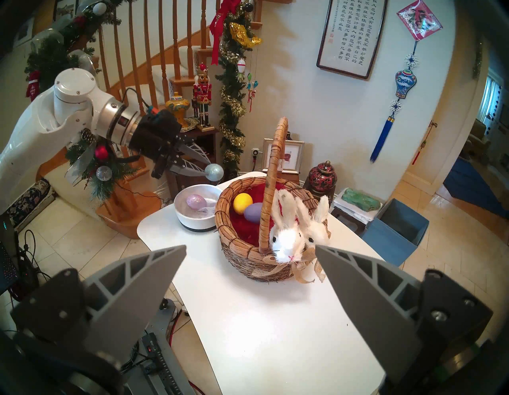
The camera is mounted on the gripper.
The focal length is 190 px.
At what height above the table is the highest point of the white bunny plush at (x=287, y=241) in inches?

8.6

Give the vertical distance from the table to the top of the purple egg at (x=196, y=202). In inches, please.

2.2

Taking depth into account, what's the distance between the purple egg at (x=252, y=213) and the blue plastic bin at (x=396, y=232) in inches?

64.7

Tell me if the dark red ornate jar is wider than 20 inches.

No.

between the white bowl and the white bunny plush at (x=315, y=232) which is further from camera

white bowl

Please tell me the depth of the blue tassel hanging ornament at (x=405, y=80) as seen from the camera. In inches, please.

38.3

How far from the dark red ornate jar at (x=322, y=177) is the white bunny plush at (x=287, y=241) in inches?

48.7

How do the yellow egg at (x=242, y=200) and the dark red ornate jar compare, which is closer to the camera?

yellow egg

